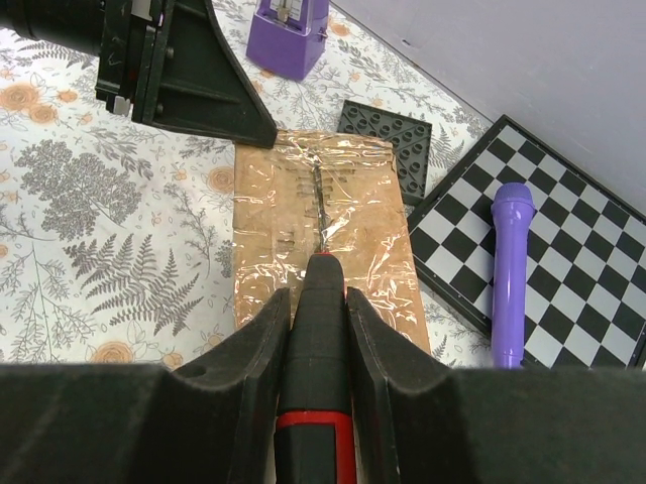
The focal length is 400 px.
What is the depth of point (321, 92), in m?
0.580
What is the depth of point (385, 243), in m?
0.239
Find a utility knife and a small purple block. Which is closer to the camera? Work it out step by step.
Utility knife: pixel (318, 383), depth: about 10.1 cm
Small purple block: pixel (289, 35), depth: about 52.6 cm
Depths: 10.1 < 52.6
Answer: utility knife
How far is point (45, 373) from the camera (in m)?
0.034
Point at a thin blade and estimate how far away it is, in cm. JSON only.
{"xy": [322, 217], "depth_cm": 24.0}
